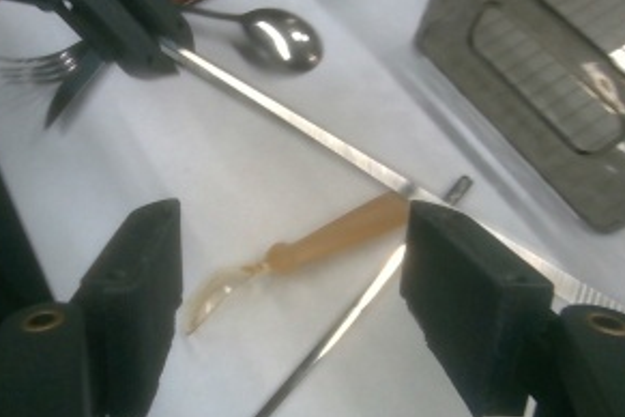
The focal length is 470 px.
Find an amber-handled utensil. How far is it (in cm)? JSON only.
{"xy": [379, 218], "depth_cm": 22.5}
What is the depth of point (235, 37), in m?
0.28
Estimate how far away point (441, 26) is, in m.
0.25
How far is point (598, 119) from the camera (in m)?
0.20
